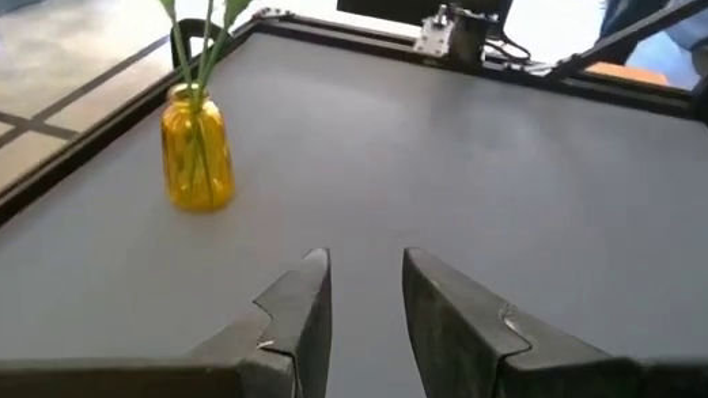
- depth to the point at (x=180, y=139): 371 mm
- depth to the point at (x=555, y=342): 64 mm
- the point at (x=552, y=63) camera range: 725 mm
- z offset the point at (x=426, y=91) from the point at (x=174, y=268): 300 mm
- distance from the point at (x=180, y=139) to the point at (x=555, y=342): 363 mm
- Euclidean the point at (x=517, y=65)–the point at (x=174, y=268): 610 mm
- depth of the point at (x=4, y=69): 2115 mm
